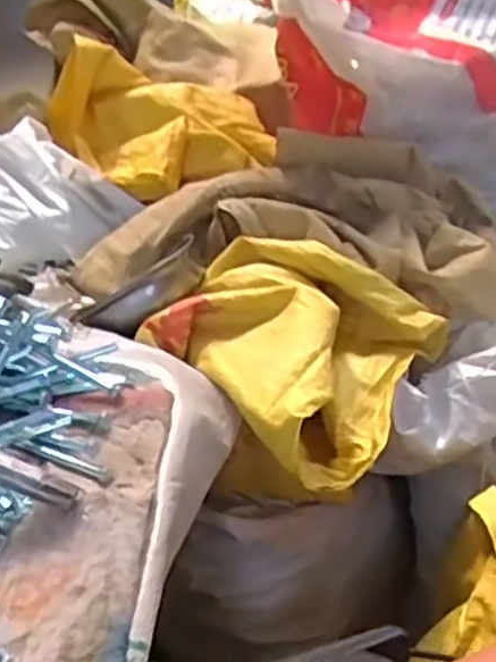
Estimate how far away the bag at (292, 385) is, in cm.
64.6
